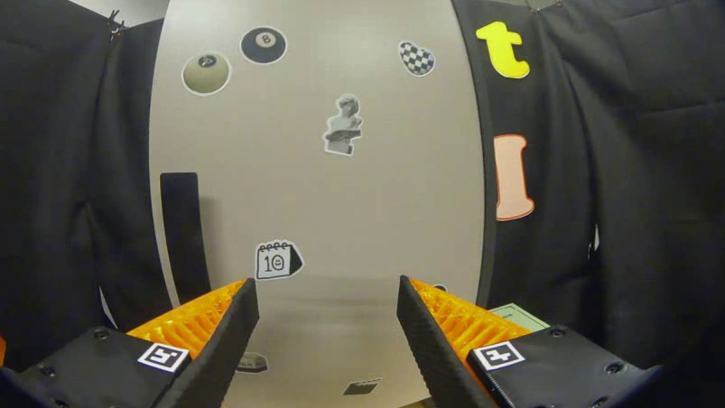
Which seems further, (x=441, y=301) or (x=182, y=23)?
(x=182, y=23)

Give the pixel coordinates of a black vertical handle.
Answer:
(185, 239)

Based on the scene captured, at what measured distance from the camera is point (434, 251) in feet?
1.000

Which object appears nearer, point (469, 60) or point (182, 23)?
point (182, 23)

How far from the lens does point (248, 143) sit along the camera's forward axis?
22.4 cm

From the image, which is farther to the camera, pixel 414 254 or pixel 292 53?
pixel 414 254

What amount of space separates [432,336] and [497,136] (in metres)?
0.878

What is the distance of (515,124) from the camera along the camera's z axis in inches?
32.53

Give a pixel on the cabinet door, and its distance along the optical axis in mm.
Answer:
(325, 193), 253 mm

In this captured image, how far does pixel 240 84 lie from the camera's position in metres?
0.214

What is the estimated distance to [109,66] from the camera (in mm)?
585

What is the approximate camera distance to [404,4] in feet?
0.862

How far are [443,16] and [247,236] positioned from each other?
1.194 ft

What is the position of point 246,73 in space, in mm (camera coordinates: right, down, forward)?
(-101, -129, 215)

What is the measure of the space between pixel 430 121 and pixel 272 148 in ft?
0.542

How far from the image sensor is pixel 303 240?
250mm

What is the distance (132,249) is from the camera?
618mm

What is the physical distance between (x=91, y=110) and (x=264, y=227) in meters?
0.920

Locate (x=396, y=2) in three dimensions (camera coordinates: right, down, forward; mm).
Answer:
(50, -264, 259)
